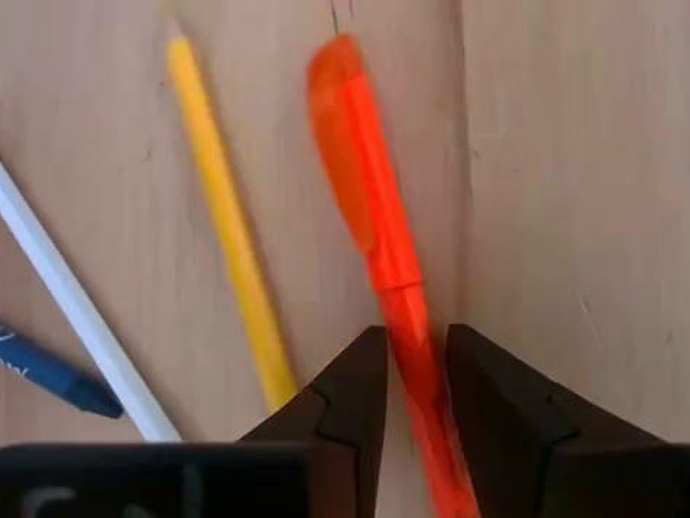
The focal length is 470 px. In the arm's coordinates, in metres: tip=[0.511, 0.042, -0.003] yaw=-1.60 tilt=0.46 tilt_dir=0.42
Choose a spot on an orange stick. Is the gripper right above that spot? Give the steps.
Orange stick: at (369, 174)
Going straight down, the gripper lands at: (425, 341)
Offset right in the image ≈ -0.011 m
Offset up in the image ≈ 0.038 m
Image right, in the arm's axes = (cos(yaw), sin(yaw)) = (cos(-1.60), sin(-1.60)) = (-0.029, -1.000)
Image up, in the arm's axes = (-sin(yaw), cos(yaw)) = (1.000, -0.029)
Move = offset right × image right + offset up × image up = -0.011 × (-0.029, -1.000) + 0.038 × (1.000, -0.029) = (0.038, 0.010) m
New position = tip + move = (0.511, 0.042) + (0.038, 0.010) = (0.549, 0.052) m
Distance to move = √(0.038² + 0.010²) = 0.039 m
Lined up (within 0.02 m)? 0.039 ≥ 0.02, so no
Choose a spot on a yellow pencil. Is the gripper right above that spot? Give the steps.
Yellow pencil: at (233, 246)
Going straight down, the gripper lands at: (425, 341)
Offset right in the image ≈ -0.044 m
Offset up in the image ≈ 0.022 m
Image right, in the arm's axes = (cos(yaw), sin(yaw)) = (cos(-1.60), sin(-1.60)) = (-0.029, -1.000)
Image up, in the arm's axes = (-sin(yaw), cos(yaw)) = (1.000, -0.029)
Move = offset right × image right + offset up × image up = -0.044 × (-0.029, -1.000) + 0.022 × (1.000, -0.029) = (0.023, 0.043) m
New position = tip + move = (0.511, 0.042) + (0.023, 0.043) = (0.534, 0.085) m
Distance to move = √(0.023² + 0.043²) = 0.049 m
Lined up (within 0.02 m)? 0.049 ≥ 0.02, so no
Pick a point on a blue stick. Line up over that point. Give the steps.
Blue stick: at (9, 340)
Going straight down, the gripper lands at: (425, 341)
Offset right in the image ≈ -0.108 m
Offset up in the image ≈ -0.001 m
Image right, in the arm's axes = (cos(yaw), sin(yaw)) = (cos(-1.60), sin(-1.60)) = (-0.029, -1.000)
Image up, in the arm's axes = (-sin(yaw), cos(yaw)) = (1.000, -0.029)
Move = offset right × image right + offset up × image up = -0.108 × (-0.029, -1.000) + (-0.001) × (1.000, -0.029) = (0.002, 0.108) m
New position = tip + move = (0.511, 0.042) + (0.002, 0.108) = (0.513, 0.150) m
Distance to move = √(0.002² + 0.108²) = 0.108 m
Lined up already (within 0.02 m)? 0.108 ≥ 0.02, so no
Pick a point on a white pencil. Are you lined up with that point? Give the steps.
White pencil: at (58, 290)
Going straight down, the gripper lands at: (425, 341)
Offset right in the image ≈ -0.092 m
Offset up in the image ≈ 0.011 m
Image right, in the arm's axes = (cos(yaw), sin(yaw)) = (cos(-1.60), sin(-1.60)) = (-0.029, -1.000)
Image up, in the arm's axes = (-sin(yaw), cos(yaw)) = (1.000, -0.029)
Move = offset right × image right + offset up × image up = -0.092 × (-0.029, -1.000) + 0.011 × (1.000, -0.029) = (0.014, 0.092) m
New position = tip + move = (0.511, 0.042) + (0.014, 0.092) = (0.525, 0.134) m
Distance to move = √(0.014² + 0.092²) = 0.093 m
Lined up (within 0.02 m)? 0.093 ≥ 0.02, so no
